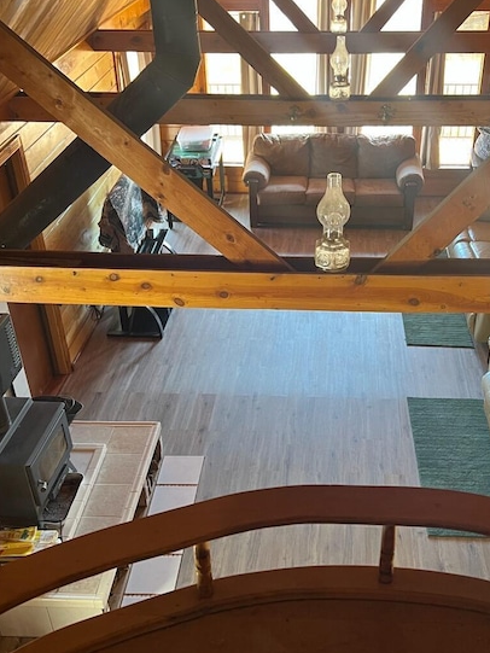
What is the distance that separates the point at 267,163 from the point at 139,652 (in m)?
7.95

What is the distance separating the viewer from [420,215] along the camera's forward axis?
31.1 ft

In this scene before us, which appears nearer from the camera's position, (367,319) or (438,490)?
(438,490)

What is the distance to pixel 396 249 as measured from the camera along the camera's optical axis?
9.97ft

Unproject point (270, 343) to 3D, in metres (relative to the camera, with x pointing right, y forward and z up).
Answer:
(0.24, 7.10, -0.16)

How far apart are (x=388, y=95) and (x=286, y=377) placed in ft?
8.44

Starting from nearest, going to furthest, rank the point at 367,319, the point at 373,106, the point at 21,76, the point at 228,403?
the point at 21,76
the point at 373,106
the point at 228,403
the point at 367,319

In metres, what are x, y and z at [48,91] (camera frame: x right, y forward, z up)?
(-0.75, 3.08, 0.91)

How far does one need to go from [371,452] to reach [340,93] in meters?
2.55

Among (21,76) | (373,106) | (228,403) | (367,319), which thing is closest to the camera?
(21,76)

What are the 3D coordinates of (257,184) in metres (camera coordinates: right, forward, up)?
(0.15, 8.85, 1.61)

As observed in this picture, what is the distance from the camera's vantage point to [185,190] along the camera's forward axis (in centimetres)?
312

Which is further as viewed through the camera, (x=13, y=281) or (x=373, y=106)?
(x=373, y=106)

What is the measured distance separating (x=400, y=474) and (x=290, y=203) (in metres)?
4.30

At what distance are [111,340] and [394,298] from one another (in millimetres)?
4507

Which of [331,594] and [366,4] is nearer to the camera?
[331,594]

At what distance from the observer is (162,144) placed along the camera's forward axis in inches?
402

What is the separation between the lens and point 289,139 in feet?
30.4

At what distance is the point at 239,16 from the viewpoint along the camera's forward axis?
926cm

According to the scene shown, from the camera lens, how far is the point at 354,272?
309 cm

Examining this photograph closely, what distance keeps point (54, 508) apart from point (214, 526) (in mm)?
3506

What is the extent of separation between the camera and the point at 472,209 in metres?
2.89

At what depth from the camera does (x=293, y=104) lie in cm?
491
